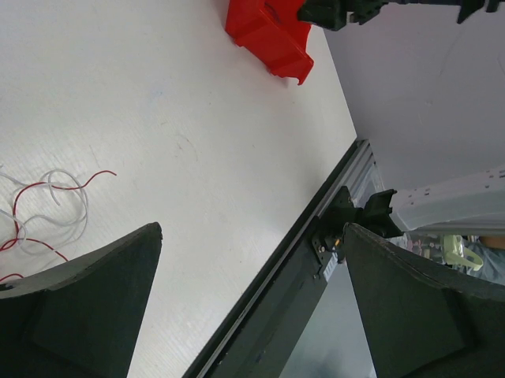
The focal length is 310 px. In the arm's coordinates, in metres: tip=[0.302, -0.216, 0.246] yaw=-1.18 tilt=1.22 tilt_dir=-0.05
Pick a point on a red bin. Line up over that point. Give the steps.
Red bin: at (265, 27)
Where the gripper would land: (73, 231)
Gap right in the picture ≈ 0.199 m
Gap up in the picture ≈ 0.288 m
Picture right, in the arm's axes = (cos(yaw), sin(yaw)) = (cos(-1.18), sin(-1.18)) = (0.381, -0.925)
Picture up, in the arm's axes = (-sin(yaw), cos(yaw)) = (0.925, 0.381)
Move = gap right · picture right + gap up · picture up = 0.199 · (0.381, -0.925) + 0.288 · (0.925, 0.381) = (0.342, -0.074) m
Target = tip + move = (0.302, -0.216) + (0.342, -0.074) = (0.644, -0.290) m
Distance to move = √(0.342² + (-0.074)²) = 0.350 m
Lined up to begin with (within 0.02 m)? 0.350 ≥ 0.02, so no
